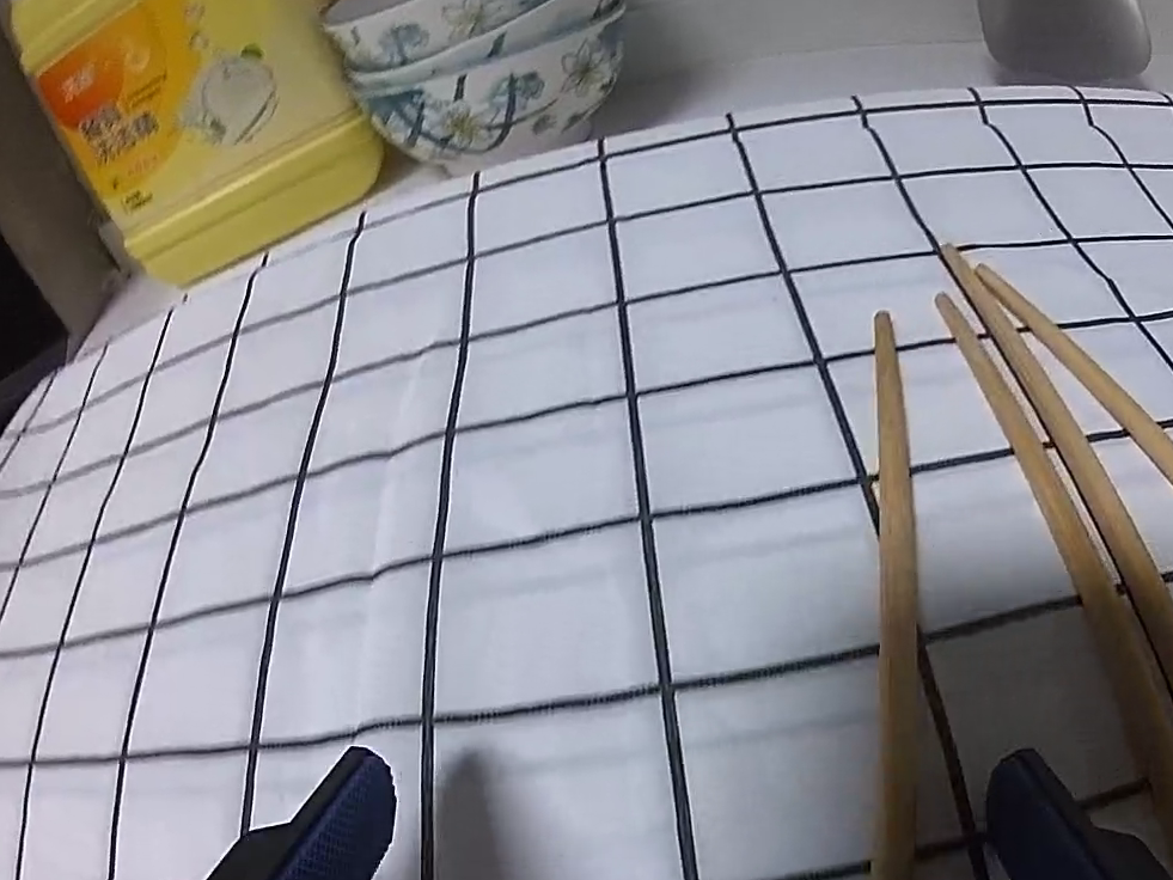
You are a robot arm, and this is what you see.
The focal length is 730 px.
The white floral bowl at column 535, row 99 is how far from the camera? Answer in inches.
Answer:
8.9 in
